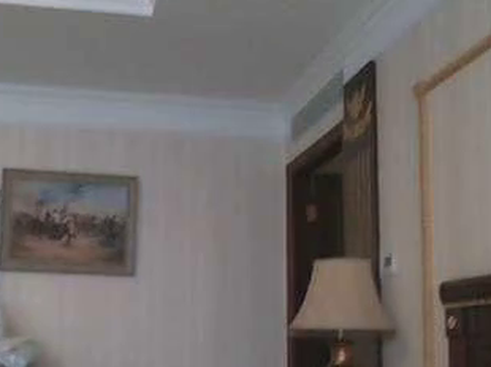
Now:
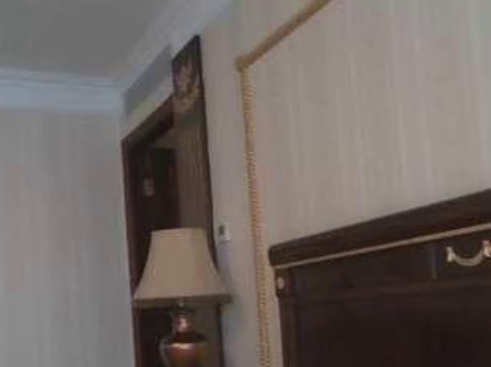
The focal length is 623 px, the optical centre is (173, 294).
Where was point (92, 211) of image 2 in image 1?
[253, 235]
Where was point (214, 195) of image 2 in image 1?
[382, 225]
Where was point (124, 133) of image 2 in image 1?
[289, 158]
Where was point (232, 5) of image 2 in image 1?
[412, 30]
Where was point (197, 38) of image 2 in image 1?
[372, 64]
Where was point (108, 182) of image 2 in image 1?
[271, 207]
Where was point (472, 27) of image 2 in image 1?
out of view
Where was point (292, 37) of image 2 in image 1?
[479, 62]
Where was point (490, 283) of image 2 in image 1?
out of view
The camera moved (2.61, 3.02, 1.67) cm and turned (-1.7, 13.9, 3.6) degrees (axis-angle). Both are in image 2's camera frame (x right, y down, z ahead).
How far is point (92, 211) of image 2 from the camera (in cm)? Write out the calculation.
Same point in image 1: (253, 235)
Lens distortion: small
Without the rotation = (253, 235) rotated by (1.7, -13.9, -3.6) degrees = (97, 216)
Disparity in x = 97 - 92 = 5 px, too small to triangulate
Depth ≈ 386.7 cm
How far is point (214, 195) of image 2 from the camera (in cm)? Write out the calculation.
Same point in image 1: (382, 225)
Lens distortion: small
Without the rotation = (382, 225) rotated by (1.7, -13.9, -3.6) degrees = (219, 202)
Disparity in y = 202 - 195 = 7 px, too small to triangulate
Depth ≈ 283.2 cm
